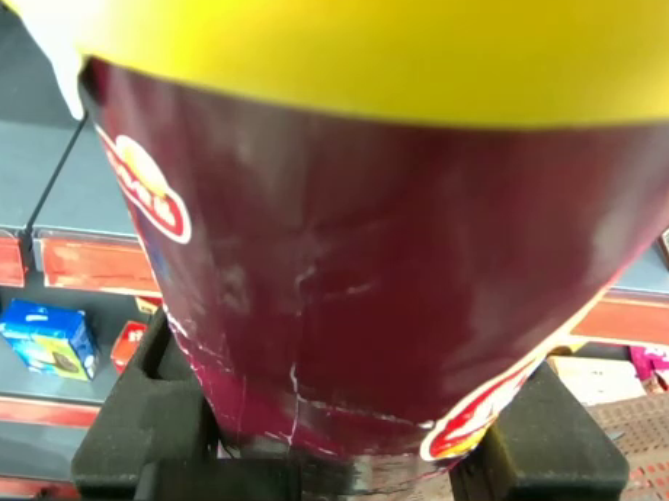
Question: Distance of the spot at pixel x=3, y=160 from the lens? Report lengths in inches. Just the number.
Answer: 15.6

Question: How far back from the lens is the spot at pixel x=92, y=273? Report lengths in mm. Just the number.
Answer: 361

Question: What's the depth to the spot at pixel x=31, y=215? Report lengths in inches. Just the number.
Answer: 14.5

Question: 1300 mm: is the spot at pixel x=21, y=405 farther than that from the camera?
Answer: No

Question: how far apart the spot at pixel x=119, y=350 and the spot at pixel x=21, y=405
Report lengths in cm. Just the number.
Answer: 19.7

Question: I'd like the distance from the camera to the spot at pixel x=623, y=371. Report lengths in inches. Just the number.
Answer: 26.3

